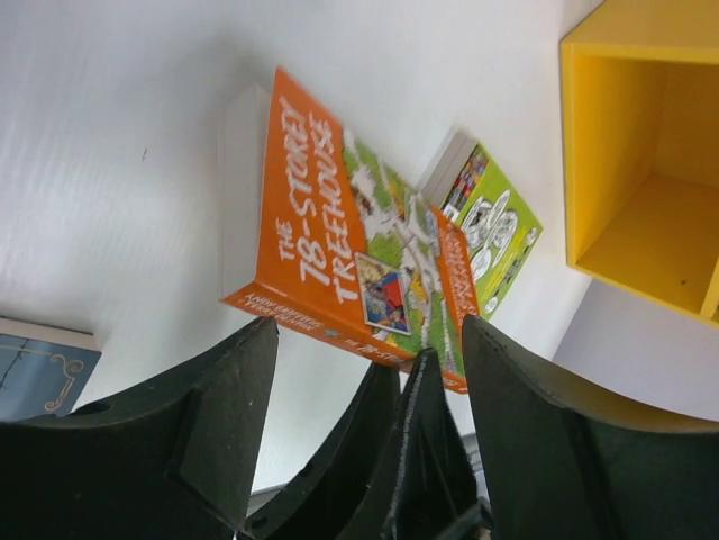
tool tip to the orange book located at (355, 264), distance please
No need to be exact.
Answer:
approximately 63 millimetres
Do you know how far the fingertips are from the blue book located at (48, 362)? No need to be exact.
Answer:
approximately 190 millimetres
